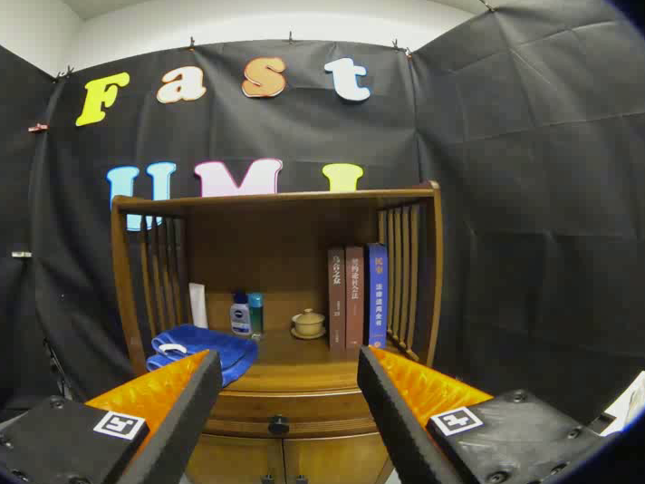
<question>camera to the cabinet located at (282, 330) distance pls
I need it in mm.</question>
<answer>Approximately 787 millimetres</answer>
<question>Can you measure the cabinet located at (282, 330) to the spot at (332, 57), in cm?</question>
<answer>Approximately 132.3 centimetres</answer>
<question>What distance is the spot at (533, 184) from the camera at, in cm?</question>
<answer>Approximately 78.0 centimetres</answer>
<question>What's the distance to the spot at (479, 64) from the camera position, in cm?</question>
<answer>Approximately 87.0 centimetres</answer>
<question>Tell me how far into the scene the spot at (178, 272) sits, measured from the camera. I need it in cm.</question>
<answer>Approximately 69.4 centimetres</answer>
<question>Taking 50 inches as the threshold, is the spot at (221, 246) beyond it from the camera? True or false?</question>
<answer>False</answer>
